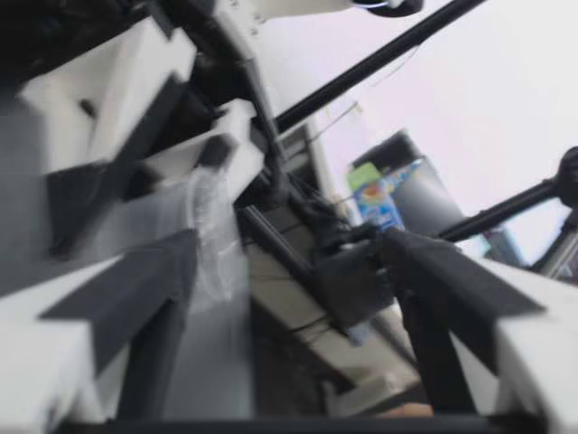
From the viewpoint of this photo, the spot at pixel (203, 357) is 19 inches away.
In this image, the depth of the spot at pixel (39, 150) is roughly 17 inches.
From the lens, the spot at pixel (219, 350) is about 20 inches away.
